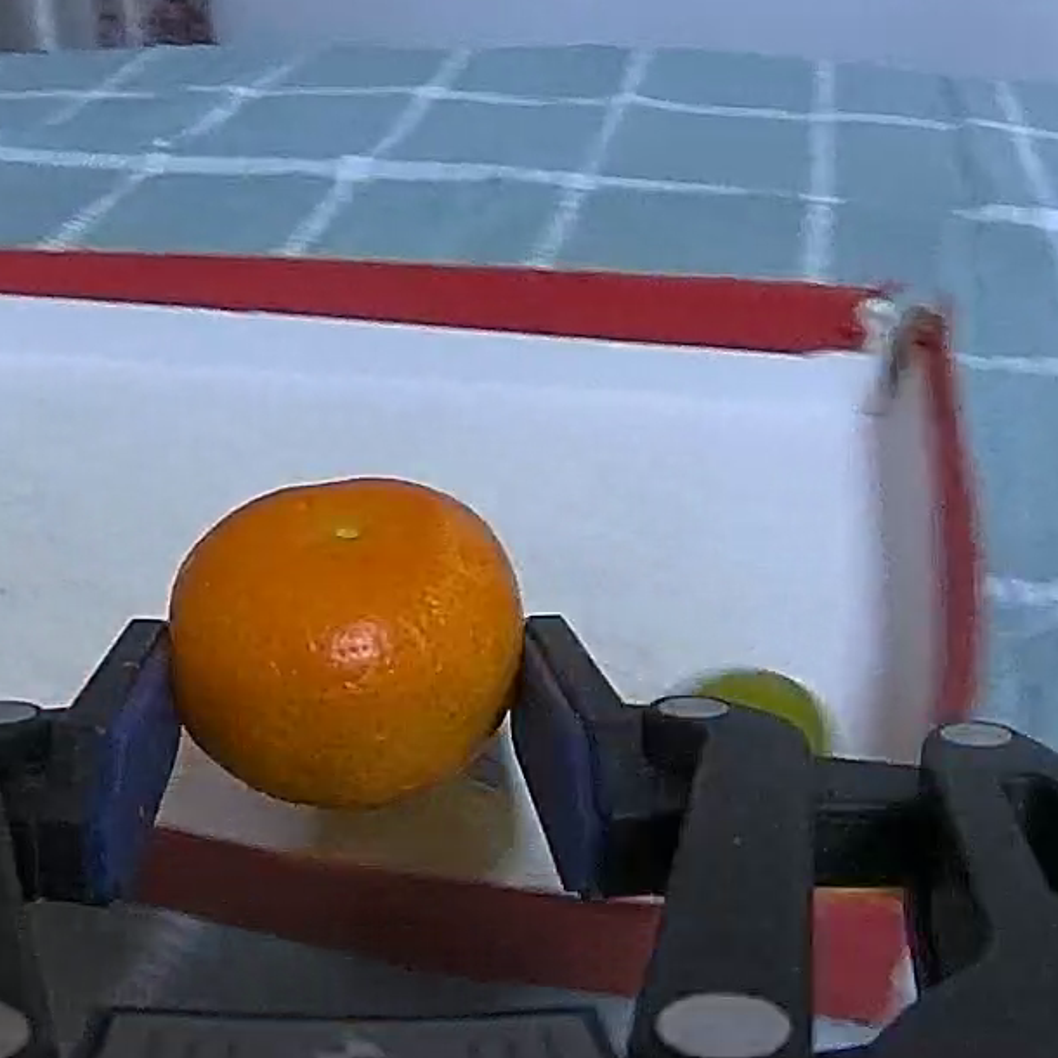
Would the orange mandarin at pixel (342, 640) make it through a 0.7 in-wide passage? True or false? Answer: false
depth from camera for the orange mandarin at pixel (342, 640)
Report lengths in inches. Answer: 4.8 in
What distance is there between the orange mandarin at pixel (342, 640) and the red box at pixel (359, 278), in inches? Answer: 9.7 in
